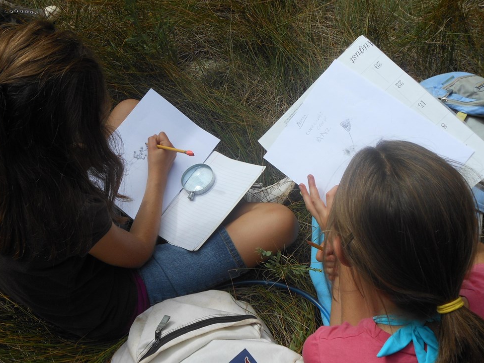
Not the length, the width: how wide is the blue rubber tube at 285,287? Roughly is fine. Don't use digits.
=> one centimetre
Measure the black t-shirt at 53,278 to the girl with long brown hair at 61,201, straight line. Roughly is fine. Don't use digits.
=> sixteen centimetres
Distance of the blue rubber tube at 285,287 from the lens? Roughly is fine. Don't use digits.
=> one hundred eighteen centimetres
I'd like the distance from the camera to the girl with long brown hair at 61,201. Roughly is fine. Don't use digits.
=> eighty-nine centimetres
